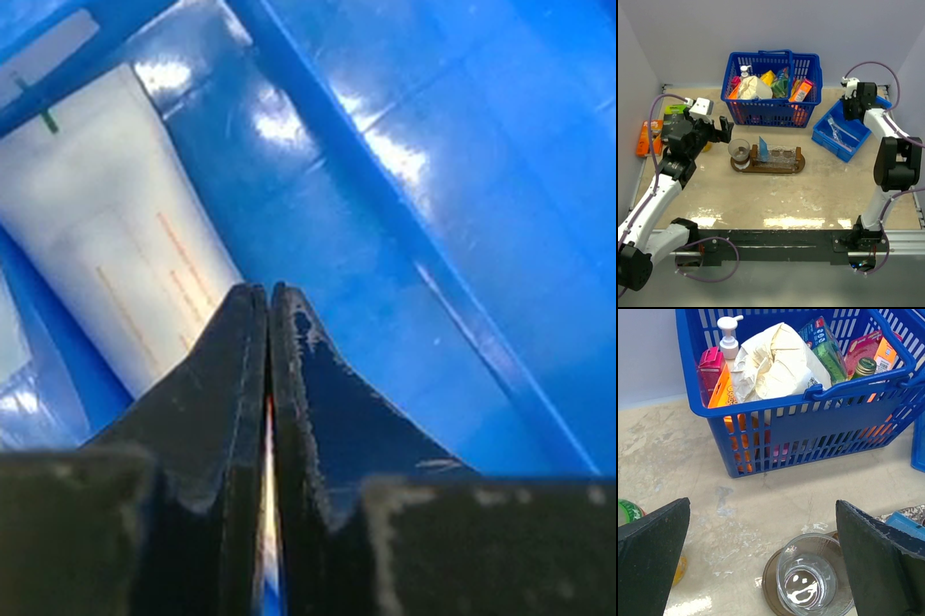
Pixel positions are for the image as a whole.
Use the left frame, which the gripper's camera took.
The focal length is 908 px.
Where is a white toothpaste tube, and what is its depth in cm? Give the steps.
Pixel: (100, 233)
Endpoints: (47, 281), (193, 189)
Size in pixels = √((193 - 47)² + (281 - 189)²) = 173 px
Physical size ≈ 4.2 cm
Depth = focal length · physical size / size in pixels = 908 · 4.2 / 173 = 22.0 cm
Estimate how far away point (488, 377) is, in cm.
24.9
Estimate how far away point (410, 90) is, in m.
0.24
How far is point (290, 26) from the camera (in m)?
0.24
